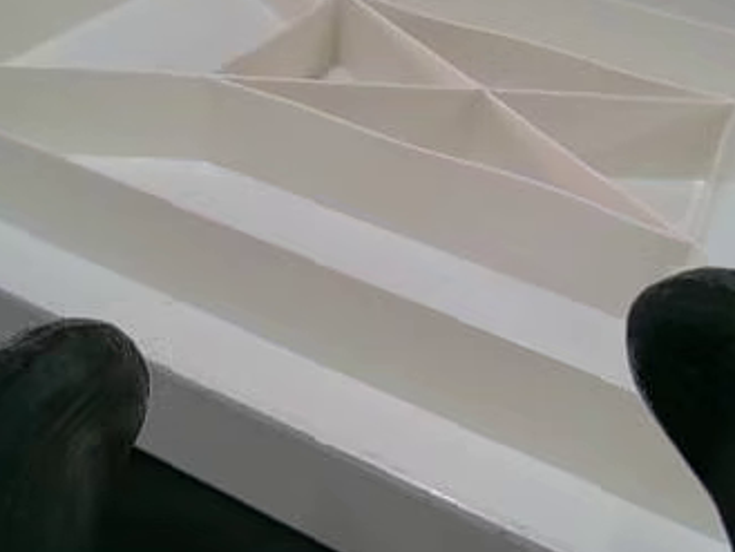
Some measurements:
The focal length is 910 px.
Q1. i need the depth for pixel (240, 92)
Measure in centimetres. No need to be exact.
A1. 21 centimetres

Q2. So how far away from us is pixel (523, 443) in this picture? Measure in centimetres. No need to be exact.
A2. 16 centimetres

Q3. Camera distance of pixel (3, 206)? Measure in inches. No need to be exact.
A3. 7 inches

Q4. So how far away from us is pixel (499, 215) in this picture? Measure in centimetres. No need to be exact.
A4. 20 centimetres

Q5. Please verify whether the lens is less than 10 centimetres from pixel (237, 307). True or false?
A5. false

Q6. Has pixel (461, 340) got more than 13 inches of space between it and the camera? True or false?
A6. false

